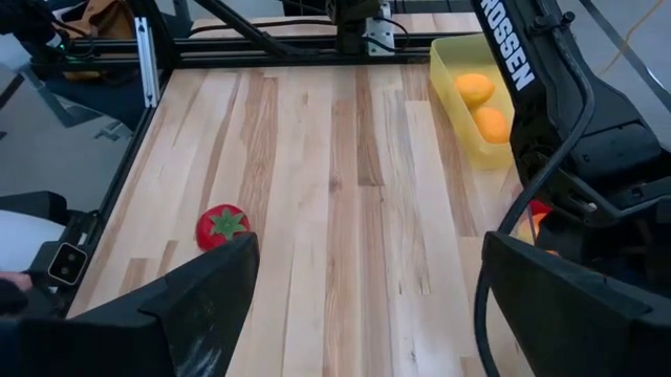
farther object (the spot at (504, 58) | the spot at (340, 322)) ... The spot at (340, 322)
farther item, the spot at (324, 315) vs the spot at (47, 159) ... The spot at (47, 159)
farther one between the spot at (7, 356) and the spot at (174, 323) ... The spot at (174, 323)
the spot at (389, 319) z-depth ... 40.0 centimetres
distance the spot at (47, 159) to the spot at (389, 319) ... 190.9 centimetres
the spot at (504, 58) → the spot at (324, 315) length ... 32.5 centimetres
